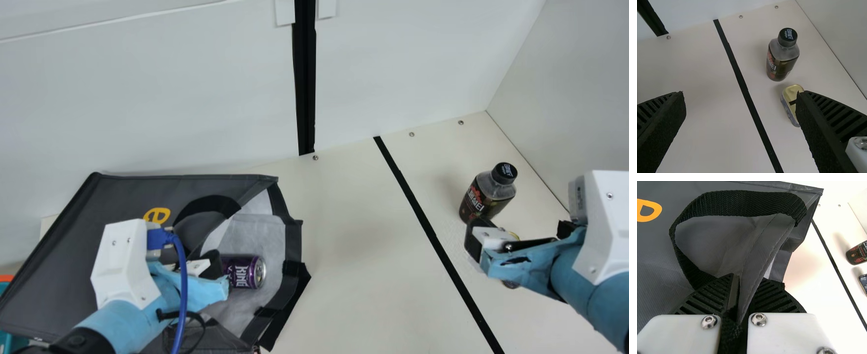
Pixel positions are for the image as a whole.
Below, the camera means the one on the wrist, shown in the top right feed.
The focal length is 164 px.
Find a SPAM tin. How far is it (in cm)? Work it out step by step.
Location: (789, 95)
Edges: (789, 118), (793, 84)
Apparent size = √((793 - 789)² + (118 - 84)²) = 34 px
Physical size ≈ 8.8 cm
Depth = focal length × physical size / apparent size = 164 × 8.8 / 34 = 42.4 cm
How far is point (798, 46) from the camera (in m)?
0.53
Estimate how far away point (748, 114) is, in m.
0.44
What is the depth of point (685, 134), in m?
0.41
